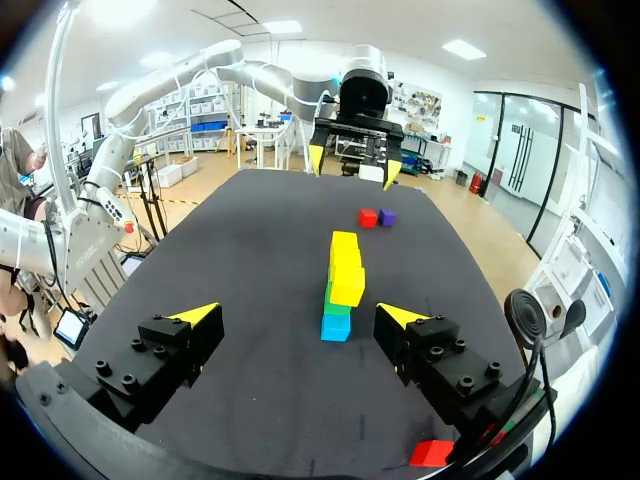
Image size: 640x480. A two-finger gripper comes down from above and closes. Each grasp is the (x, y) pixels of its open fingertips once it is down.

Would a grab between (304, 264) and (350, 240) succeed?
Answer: No

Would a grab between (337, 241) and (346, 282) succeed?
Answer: No

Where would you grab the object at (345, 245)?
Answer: [[312, 266], [368, 267]]

